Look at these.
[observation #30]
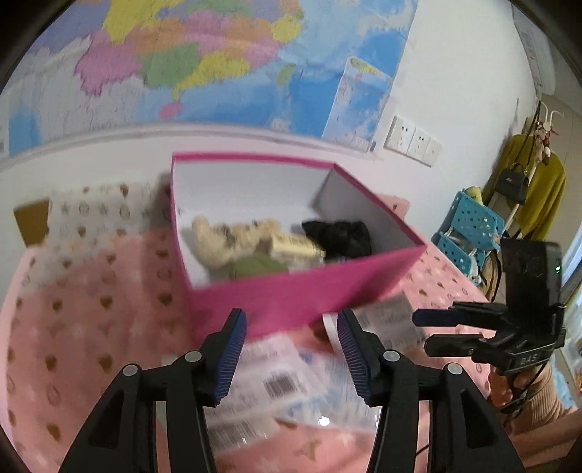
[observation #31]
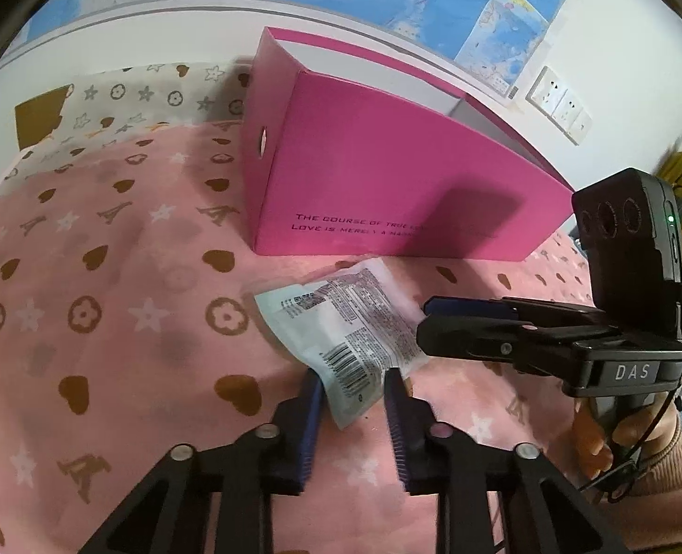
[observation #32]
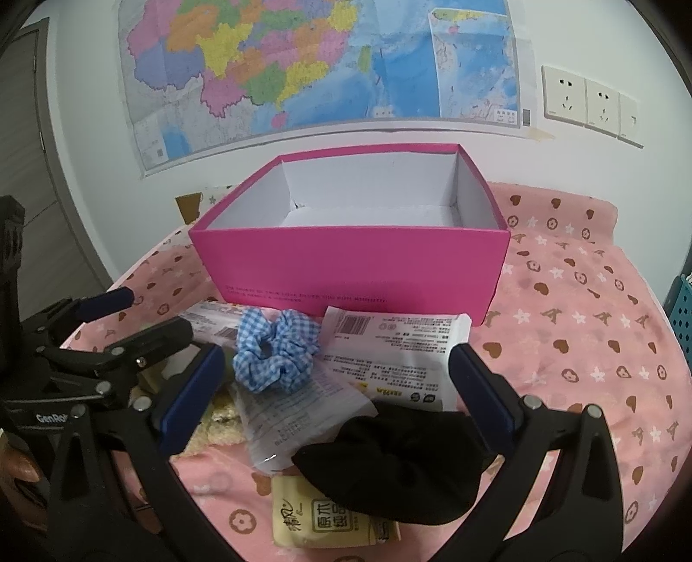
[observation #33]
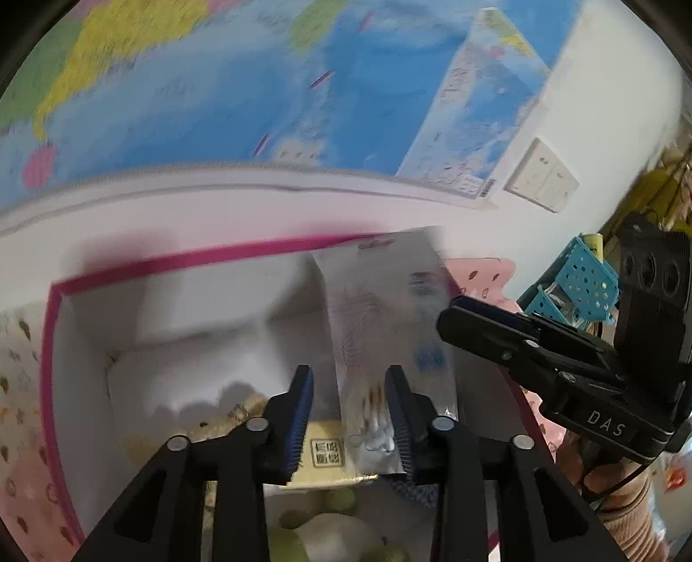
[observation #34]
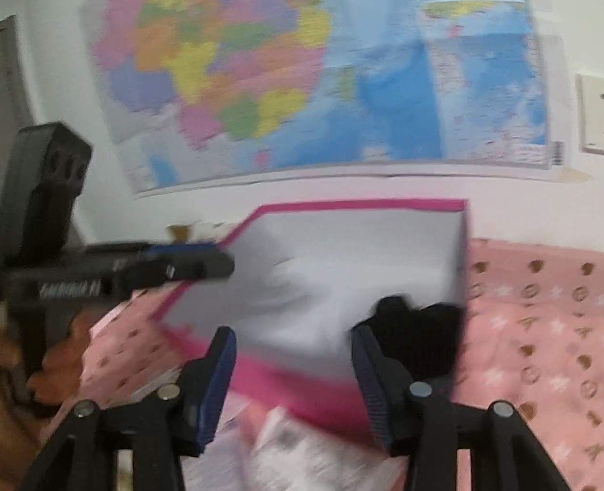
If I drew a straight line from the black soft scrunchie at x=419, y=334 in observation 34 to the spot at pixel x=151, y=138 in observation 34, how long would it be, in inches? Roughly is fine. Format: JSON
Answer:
{"answer_in": 25}
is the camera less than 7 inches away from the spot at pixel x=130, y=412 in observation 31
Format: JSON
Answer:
{"answer": true}
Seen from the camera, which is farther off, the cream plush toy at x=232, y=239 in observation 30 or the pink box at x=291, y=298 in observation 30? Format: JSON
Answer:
{"answer": "cream plush toy"}
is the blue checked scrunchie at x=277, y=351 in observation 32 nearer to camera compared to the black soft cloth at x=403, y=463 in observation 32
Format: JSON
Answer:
{"answer": false}
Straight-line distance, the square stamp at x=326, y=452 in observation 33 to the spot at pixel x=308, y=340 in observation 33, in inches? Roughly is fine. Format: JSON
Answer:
{"answer_in": 4}
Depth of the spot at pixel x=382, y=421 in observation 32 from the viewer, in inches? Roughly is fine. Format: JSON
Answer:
{"answer_in": 5}
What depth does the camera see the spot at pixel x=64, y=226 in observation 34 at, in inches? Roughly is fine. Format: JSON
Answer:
{"answer_in": 6}
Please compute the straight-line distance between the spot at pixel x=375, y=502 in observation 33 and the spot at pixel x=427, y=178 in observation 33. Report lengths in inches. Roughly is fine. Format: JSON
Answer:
{"answer_in": 11}
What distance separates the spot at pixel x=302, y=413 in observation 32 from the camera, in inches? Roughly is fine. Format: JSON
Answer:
{"answer_in": 6}
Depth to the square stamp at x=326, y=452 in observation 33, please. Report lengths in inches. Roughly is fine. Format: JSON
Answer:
{"answer_in": 6}
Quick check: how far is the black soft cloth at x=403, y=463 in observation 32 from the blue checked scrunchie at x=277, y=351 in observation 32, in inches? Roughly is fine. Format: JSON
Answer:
{"answer_in": 4}
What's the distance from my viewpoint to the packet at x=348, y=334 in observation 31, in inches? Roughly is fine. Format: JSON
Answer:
{"answer_in": 5}
